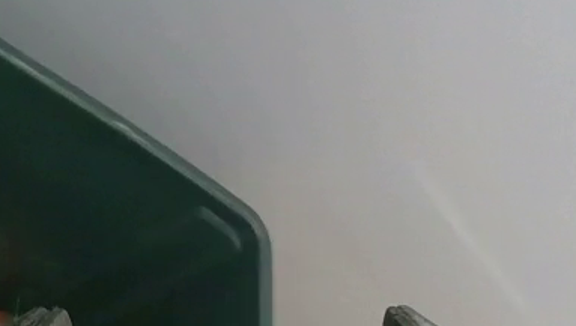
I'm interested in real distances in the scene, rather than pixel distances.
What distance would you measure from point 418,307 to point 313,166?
0.585ft

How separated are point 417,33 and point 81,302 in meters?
0.278

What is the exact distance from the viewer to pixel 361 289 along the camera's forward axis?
0.503 m

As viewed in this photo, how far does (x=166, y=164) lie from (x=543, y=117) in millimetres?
219

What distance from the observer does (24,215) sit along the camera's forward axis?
0.377m

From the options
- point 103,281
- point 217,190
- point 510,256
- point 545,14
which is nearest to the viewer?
point 545,14

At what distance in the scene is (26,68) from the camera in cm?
30.4

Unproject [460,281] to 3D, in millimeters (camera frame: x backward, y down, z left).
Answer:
(-490, 90, -130)

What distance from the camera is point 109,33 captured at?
1.160 feet

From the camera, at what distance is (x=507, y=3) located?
0.341 m

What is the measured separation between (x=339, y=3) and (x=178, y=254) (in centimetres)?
17.6

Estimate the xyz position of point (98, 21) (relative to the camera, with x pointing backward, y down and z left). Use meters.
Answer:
(-0.348, -0.075, 0.102)

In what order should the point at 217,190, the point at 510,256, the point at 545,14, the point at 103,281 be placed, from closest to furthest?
1. the point at 545,14
2. the point at 217,190
3. the point at 103,281
4. the point at 510,256

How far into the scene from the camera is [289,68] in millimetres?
369

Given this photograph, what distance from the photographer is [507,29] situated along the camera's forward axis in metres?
0.349

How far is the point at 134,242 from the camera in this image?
0.396m

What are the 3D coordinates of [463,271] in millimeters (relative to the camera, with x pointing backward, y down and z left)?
(-482, 81, -130)

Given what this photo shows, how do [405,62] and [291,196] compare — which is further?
[291,196]

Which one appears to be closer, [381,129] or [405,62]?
[405,62]

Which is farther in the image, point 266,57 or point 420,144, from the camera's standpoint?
point 420,144

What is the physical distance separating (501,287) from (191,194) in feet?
0.858

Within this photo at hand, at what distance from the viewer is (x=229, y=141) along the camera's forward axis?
1.316 ft

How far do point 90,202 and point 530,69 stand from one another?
257mm
